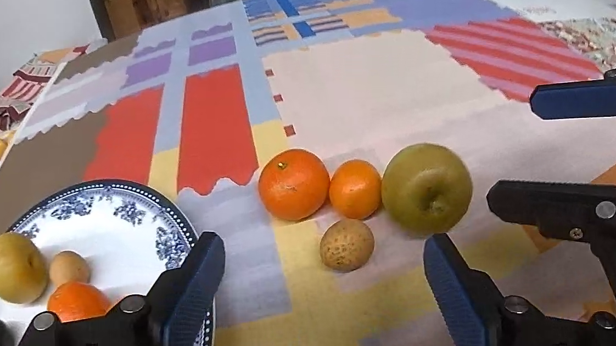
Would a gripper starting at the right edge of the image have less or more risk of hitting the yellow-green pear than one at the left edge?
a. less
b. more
b. more
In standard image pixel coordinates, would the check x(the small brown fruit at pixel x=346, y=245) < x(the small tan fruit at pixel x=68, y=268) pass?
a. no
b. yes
a. no
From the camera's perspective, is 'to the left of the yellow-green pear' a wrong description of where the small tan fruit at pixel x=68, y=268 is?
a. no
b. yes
a. no
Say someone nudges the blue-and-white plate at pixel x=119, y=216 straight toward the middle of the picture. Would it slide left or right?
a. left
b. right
b. right
